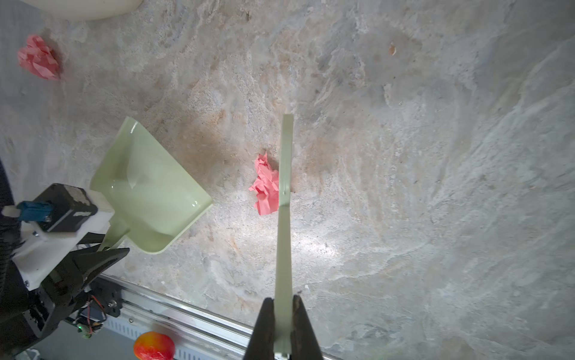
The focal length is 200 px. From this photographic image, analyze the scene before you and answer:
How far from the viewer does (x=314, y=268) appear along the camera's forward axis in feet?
0.980

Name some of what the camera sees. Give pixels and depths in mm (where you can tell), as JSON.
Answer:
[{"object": "green dustpan", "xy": [149, 187], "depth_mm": 261}, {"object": "pale green brush", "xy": [285, 187]}]

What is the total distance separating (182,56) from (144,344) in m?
0.461

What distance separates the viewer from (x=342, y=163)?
0.851 feet

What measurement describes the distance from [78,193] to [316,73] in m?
0.279

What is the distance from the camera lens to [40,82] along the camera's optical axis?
367 millimetres

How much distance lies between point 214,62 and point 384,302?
389mm

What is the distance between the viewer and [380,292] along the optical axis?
0.918 feet

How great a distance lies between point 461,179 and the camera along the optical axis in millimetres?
229

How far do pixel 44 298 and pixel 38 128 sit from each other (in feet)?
1.171

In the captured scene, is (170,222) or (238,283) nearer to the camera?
(170,222)

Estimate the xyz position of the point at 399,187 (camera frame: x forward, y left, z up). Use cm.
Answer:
(24.8, -15.0, 0.8)

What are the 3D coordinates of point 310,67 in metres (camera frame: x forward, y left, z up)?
(0.247, -0.041, 0.146)

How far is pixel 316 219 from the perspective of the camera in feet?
0.930

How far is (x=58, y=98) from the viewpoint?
0.363m

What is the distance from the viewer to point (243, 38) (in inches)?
10.26

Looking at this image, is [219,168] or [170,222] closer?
[170,222]

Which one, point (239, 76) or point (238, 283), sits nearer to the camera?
point (239, 76)
